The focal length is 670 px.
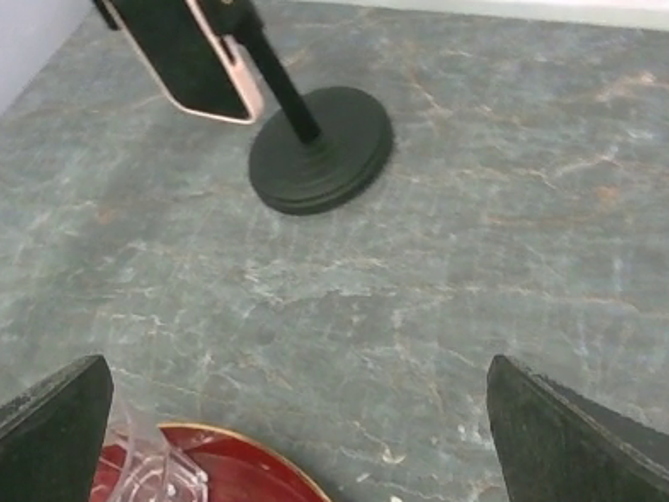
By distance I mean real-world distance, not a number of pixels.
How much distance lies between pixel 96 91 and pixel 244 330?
368mm

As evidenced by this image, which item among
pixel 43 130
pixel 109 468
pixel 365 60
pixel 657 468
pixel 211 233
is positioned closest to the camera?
pixel 657 468

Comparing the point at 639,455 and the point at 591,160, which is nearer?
the point at 639,455

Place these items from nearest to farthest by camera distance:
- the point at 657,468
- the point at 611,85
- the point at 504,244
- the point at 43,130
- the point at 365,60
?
the point at 657,468, the point at 504,244, the point at 611,85, the point at 365,60, the point at 43,130

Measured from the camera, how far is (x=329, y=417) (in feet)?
1.254

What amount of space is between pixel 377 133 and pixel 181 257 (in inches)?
6.74

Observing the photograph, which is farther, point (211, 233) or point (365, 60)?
point (365, 60)

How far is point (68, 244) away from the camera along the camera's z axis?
55.6 cm

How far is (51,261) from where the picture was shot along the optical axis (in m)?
0.551

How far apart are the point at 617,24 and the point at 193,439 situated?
395 mm

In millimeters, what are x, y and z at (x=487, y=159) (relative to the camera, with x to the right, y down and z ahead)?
(100, -60, 446)

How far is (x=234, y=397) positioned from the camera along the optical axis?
41.2 centimetres

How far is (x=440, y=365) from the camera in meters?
0.376

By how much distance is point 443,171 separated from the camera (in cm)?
45.3

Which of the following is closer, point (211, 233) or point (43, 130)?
point (211, 233)

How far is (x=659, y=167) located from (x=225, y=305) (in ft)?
0.934

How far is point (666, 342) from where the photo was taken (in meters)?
0.340

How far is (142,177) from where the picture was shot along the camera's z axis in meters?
0.568

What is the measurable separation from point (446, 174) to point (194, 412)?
0.227 m

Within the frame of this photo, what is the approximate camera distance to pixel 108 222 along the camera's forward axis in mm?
552

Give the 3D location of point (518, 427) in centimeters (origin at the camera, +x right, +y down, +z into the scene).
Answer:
(3.6, 3.4, 12.9)

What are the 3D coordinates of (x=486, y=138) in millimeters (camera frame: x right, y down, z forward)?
(101, -75, 455)

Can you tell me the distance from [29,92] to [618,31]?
58.9 cm
